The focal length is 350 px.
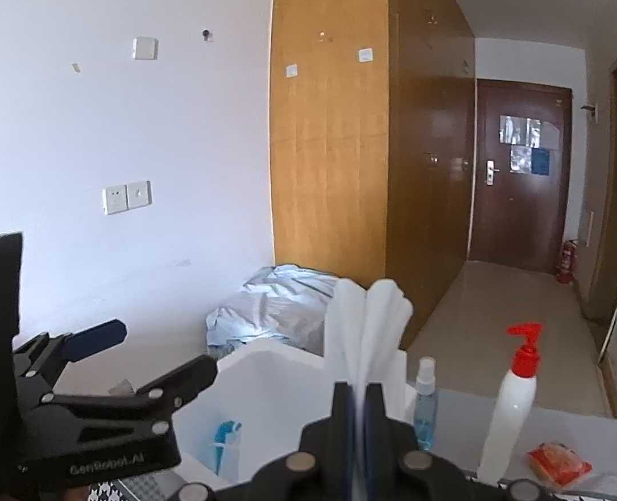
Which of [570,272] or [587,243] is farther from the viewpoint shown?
[570,272]

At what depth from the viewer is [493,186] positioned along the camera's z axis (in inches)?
128.97

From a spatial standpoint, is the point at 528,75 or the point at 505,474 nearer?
the point at 505,474

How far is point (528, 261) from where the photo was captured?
10.511 feet

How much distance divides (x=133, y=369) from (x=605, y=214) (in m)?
3.012

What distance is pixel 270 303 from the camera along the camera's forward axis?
56.20 inches

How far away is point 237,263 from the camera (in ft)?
5.072

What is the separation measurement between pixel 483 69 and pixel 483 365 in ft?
10.080

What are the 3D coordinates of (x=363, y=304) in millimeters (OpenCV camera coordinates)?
(23, 22, 141)

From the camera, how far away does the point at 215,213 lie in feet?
4.617

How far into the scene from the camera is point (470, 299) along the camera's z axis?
101.54 inches

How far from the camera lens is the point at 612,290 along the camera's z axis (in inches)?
73.82

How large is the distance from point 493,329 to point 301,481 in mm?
2410

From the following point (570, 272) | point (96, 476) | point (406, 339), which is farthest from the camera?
point (570, 272)

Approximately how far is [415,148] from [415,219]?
14.67 inches

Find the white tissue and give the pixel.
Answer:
(369, 325)

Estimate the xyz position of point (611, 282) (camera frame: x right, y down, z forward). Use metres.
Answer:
(2.250, 0.144, 1.882)

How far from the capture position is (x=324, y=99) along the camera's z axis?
141.0 cm
